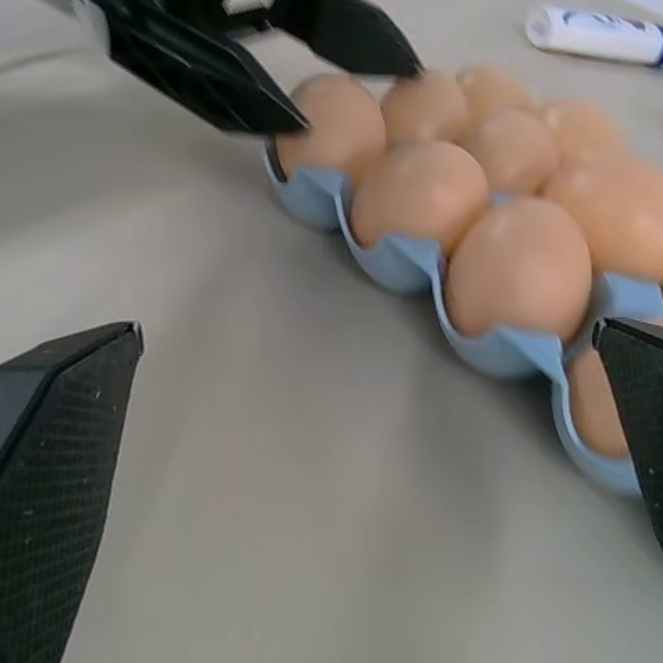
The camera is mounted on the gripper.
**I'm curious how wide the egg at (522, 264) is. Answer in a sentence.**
Measured across, the egg at (522, 264) comes to 42mm.

